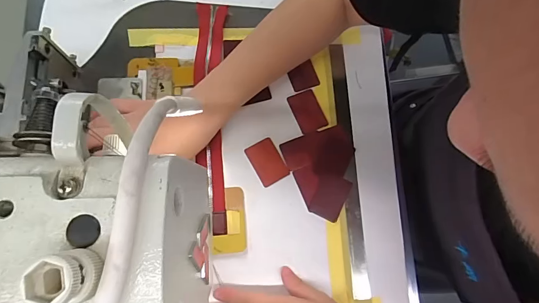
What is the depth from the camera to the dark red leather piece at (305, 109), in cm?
42.8
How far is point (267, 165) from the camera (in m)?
0.408
